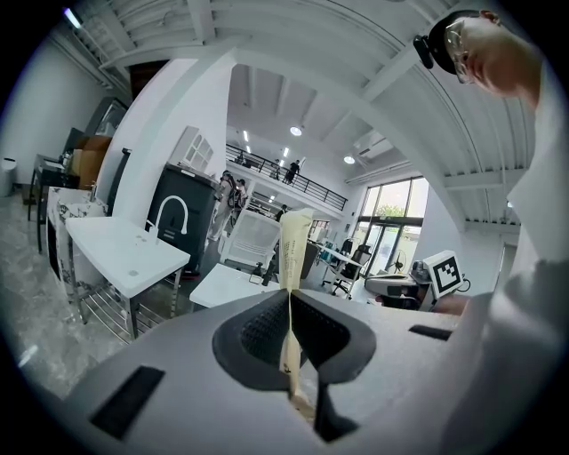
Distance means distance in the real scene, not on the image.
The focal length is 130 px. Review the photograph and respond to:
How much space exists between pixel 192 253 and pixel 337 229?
22.420 ft

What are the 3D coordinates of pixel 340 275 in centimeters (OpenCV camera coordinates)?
(90.0, 86.2, 209.8)

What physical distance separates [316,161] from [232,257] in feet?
21.958

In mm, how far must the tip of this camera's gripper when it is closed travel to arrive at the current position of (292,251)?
31

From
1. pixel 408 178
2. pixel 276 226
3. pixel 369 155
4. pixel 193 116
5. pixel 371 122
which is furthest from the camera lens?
pixel 369 155

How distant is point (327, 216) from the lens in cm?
715.7

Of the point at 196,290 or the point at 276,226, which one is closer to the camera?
the point at 196,290

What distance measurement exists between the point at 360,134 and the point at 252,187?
5255 mm

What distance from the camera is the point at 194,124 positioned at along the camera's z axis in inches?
71.92

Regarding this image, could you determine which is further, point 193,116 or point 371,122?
point 371,122

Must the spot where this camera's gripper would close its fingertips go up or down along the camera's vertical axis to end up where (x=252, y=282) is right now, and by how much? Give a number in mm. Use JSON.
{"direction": "down", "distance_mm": 309}

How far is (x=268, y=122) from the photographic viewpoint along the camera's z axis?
5.321m

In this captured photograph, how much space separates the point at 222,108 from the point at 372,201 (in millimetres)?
6671

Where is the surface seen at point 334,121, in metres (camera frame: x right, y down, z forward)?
(1.942, -4.217, 4.460)

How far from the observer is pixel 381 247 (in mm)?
4489

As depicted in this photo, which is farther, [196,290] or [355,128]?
[355,128]

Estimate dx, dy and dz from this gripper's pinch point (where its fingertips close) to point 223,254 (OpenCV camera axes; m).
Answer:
(-0.558, 0.204, 0.980)

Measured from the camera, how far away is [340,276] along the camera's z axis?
2.089m

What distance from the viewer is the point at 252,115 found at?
16.540 feet

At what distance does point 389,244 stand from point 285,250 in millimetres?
5621

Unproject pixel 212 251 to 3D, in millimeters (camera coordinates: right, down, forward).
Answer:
(-1232, 435, 2053)

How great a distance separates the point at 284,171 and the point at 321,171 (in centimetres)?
194.2

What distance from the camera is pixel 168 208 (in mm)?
949

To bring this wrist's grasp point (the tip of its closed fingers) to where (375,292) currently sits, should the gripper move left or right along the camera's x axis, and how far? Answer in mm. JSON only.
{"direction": "right", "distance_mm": 176}

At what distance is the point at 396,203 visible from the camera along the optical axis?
14.517 ft

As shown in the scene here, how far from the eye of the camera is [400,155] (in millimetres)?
3728

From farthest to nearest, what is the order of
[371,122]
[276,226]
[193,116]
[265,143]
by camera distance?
[265,143] > [371,122] > [193,116] > [276,226]
